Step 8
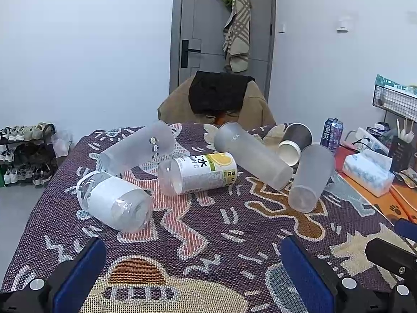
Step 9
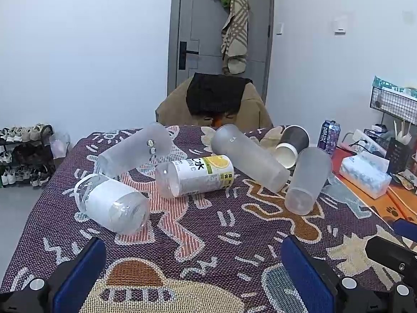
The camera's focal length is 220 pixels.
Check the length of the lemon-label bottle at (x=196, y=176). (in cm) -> 14 cm
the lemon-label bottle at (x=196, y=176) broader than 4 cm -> Yes
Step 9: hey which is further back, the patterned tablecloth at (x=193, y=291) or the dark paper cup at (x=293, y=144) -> The dark paper cup
